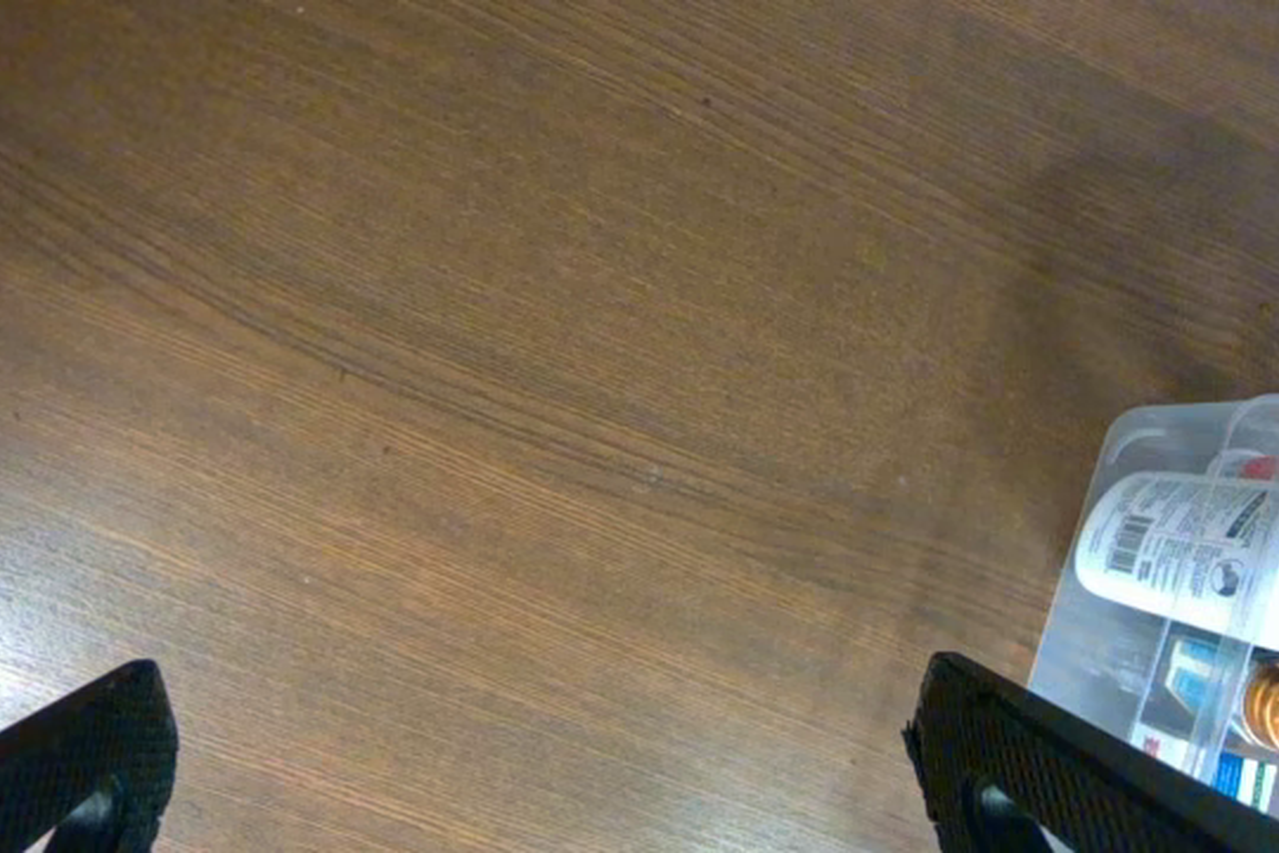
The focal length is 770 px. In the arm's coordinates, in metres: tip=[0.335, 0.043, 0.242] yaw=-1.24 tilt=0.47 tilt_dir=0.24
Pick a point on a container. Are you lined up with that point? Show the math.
Container: at (1164, 439)
Where the gripper would land: (521, 508)
Offset right in the picture ≈ 0.284 m
Offset up in the picture ≈ 0.033 m
Picture right, in the arm's axes = (cos(yaw), sin(yaw)) = (cos(-1.24), sin(-1.24)) = (0.325, -0.946)
Picture up, in the arm's axes = (-sin(yaw), cos(yaw)) = (0.946, 0.325)
Move = offset right * picture right + offset up * picture up = 0.284 * (0.325, -0.946) + 0.033 * (0.946, 0.325) = (0.124, -0.258) m
Target = tip + move = (0.335, 0.043) + (0.124, -0.258) = (0.459, -0.215) m
Distance to move = sqrt(0.124^2 + (-0.258)^2) = 0.286 m
Lined up (within 0.02 m)? 0.286 >= 0.02, so no
